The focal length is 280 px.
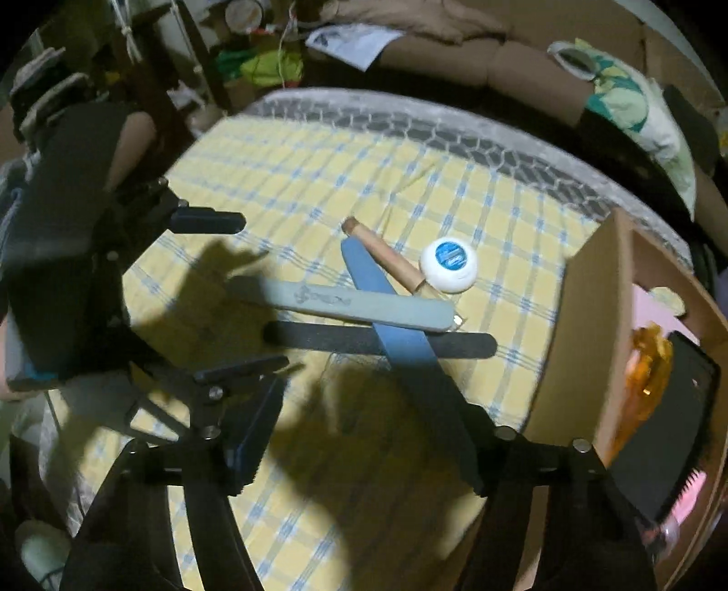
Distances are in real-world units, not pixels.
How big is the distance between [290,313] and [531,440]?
19.1 centimetres

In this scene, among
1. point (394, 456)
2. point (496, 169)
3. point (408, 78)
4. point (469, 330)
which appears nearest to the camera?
point (394, 456)

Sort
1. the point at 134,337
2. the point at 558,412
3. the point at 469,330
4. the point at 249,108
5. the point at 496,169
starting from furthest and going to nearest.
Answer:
the point at 249,108 > the point at 496,169 > the point at 469,330 > the point at 558,412 > the point at 134,337

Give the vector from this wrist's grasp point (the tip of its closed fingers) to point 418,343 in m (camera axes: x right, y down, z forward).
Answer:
(0.038, -0.010, 0.046)

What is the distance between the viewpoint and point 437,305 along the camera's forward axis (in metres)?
0.171

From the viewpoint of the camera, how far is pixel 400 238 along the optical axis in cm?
22.7

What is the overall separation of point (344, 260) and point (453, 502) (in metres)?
0.198

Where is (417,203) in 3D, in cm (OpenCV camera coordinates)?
(5.5, -9.0, 24.1)

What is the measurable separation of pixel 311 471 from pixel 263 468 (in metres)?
0.035

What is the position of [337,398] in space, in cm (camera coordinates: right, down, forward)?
(-1.3, 6.3, 18.0)

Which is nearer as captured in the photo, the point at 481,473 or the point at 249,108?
the point at 481,473

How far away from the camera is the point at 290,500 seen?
152 mm

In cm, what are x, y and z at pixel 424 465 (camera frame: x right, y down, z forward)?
(4.3, 10.6, 15.7)

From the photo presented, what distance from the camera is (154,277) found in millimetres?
235

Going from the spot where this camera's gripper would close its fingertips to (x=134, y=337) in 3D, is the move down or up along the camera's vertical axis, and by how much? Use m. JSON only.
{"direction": "up", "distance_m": 0.021}

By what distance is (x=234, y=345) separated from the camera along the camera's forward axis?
19.8 centimetres

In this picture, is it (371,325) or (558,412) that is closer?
(558,412)

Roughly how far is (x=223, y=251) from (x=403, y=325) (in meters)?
0.177

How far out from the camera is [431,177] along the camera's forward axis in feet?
0.831

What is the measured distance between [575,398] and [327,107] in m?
0.432

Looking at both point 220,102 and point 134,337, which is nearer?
point 134,337

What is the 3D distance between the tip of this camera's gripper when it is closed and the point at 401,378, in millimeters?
51

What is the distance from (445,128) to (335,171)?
16.4 cm

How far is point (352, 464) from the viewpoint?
16.1cm

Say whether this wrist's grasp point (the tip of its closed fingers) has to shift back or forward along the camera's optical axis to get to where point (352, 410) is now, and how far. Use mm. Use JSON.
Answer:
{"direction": "forward", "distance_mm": 47}

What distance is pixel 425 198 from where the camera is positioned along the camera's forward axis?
0.796 ft

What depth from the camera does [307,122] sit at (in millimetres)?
318
